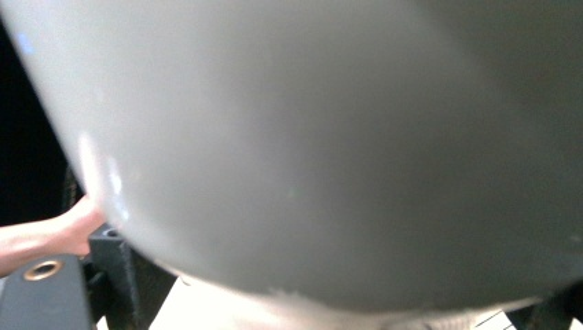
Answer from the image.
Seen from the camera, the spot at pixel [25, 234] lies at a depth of 0.33 m.
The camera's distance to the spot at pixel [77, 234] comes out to 0.34 m.
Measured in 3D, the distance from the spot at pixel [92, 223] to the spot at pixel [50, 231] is 0.05 m.
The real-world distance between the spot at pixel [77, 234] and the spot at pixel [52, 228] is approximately 0.03 m.
